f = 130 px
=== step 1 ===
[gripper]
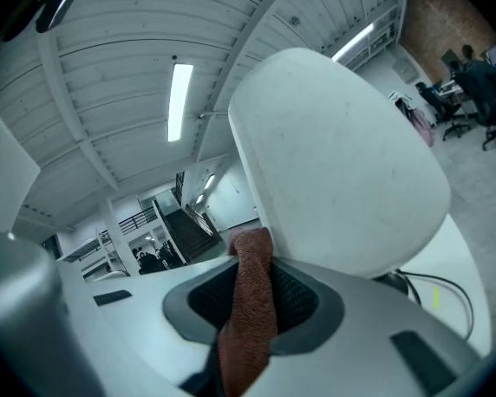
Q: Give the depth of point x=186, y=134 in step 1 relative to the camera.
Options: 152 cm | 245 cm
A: 245 cm
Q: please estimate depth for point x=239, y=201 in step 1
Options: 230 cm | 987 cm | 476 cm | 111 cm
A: 476 cm
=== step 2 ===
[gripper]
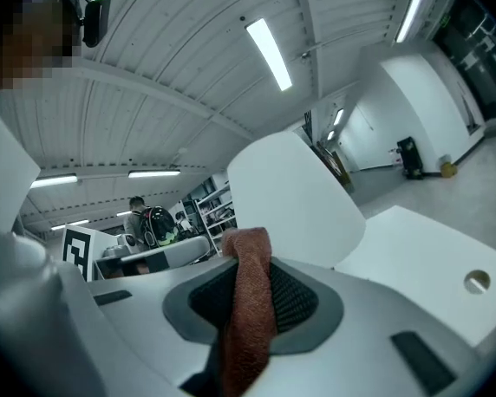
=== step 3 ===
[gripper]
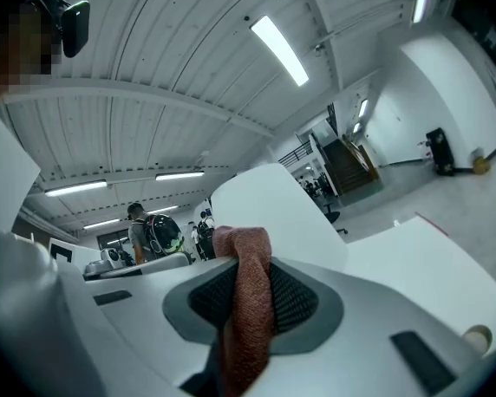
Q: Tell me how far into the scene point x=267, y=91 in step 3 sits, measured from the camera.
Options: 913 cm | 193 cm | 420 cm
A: 193 cm
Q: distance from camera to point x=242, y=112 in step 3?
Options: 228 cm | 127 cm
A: 228 cm
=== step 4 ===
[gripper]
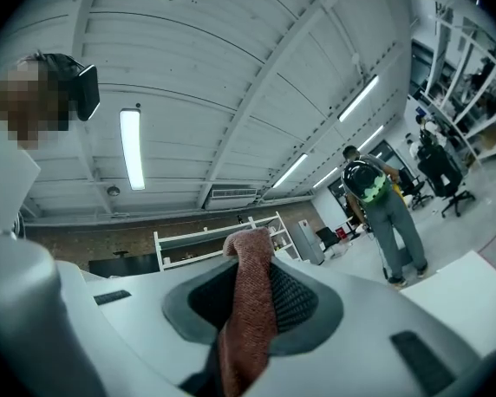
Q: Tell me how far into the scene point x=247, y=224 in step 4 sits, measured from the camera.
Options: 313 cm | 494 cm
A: 313 cm
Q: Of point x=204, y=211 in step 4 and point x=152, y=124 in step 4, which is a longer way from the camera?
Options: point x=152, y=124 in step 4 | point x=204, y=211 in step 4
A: point x=204, y=211 in step 4
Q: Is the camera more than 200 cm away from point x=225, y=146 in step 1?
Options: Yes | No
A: Yes
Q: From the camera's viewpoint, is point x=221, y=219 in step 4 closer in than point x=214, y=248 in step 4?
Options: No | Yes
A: No
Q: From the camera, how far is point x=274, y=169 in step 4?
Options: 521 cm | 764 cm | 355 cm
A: 355 cm
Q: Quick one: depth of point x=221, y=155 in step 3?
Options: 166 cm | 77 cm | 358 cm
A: 358 cm
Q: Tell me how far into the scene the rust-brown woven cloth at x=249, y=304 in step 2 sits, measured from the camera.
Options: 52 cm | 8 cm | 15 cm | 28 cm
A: 8 cm
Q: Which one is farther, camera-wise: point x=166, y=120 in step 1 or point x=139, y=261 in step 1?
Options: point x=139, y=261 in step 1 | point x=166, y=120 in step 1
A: point x=166, y=120 in step 1
